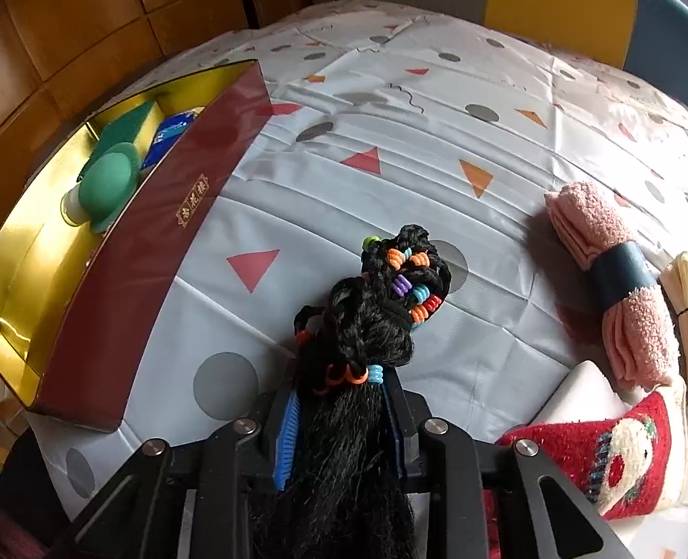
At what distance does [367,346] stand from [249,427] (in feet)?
0.151

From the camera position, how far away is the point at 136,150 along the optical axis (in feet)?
0.577

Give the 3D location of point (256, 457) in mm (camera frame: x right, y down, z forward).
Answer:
(-23, 47, 68)

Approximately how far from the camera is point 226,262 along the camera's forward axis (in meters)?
0.153

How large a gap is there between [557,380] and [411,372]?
74mm

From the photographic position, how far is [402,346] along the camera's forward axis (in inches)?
4.03

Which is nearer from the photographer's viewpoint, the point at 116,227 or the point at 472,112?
the point at 116,227

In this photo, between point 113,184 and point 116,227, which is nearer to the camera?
point 116,227

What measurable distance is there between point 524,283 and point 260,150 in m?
0.195

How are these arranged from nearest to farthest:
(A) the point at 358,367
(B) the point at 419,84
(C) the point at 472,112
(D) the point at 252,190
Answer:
(A) the point at 358,367 → (D) the point at 252,190 → (C) the point at 472,112 → (B) the point at 419,84

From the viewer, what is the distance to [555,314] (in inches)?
5.03

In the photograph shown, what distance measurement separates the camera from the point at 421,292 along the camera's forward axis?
0.112 m

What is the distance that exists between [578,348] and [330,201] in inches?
6.21

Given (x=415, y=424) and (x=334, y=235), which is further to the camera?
(x=334, y=235)

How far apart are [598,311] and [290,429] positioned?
6.55 inches

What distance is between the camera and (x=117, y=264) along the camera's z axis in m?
0.107

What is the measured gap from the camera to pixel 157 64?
0.544 meters

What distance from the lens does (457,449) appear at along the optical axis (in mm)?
67

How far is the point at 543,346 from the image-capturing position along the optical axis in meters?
0.121

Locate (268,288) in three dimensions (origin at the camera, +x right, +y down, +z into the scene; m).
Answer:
(-0.036, 0.004, 0.143)

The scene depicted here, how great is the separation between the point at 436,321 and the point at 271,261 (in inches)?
3.36

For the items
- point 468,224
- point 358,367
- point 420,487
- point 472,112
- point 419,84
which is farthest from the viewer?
point 419,84

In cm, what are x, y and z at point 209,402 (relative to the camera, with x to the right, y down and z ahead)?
(-5.9, 5.4, 11.7)
